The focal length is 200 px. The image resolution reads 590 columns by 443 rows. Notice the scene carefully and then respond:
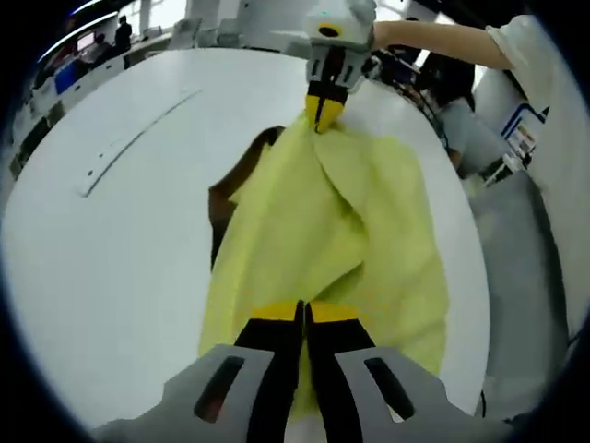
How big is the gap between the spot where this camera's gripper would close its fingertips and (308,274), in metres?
0.015

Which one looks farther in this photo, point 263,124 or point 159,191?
point 263,124

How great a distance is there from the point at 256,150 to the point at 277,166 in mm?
34

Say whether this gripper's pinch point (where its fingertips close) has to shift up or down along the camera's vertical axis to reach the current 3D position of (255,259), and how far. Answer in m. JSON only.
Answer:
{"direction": "up", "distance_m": 0.023}

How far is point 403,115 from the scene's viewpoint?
1.393 feet

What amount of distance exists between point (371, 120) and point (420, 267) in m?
0.300

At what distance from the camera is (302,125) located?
8.94 inches

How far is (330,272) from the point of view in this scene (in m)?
0.136

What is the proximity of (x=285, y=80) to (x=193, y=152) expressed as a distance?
30.0cm

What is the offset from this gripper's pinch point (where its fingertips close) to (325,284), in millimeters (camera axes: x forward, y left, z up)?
(5, -19, 5)

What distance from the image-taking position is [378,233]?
0.169m

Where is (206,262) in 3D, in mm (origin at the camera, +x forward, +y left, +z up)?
(134, 74, -34)

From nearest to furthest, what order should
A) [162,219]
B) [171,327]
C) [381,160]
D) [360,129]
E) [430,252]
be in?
1. [171,327]
2. [162,219]
3. [430,252]
4. [381,160]
5. [360,129]

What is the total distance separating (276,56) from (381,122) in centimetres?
46.7

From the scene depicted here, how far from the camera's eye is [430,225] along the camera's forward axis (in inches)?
7.77

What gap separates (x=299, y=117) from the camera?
0.246 meters

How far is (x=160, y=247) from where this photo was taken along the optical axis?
0.129 metres

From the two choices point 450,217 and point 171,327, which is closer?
point 171,327

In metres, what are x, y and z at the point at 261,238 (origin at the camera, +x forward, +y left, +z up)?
(0.136, 0.029, -0.015)

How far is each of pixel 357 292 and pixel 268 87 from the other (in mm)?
381

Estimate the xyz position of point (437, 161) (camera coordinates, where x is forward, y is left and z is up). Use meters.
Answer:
(0.330, -0.284, 0.118)

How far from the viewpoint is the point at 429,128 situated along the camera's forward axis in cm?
44.7

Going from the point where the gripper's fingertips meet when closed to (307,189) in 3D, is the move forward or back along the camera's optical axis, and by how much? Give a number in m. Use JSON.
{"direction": "forward", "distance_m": 0.050}

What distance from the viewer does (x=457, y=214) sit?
0.252 metres

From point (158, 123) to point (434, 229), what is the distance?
0.417 m

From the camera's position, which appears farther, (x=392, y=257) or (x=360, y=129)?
(x=360, y=129)

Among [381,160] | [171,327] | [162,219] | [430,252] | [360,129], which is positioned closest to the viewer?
[171,327]
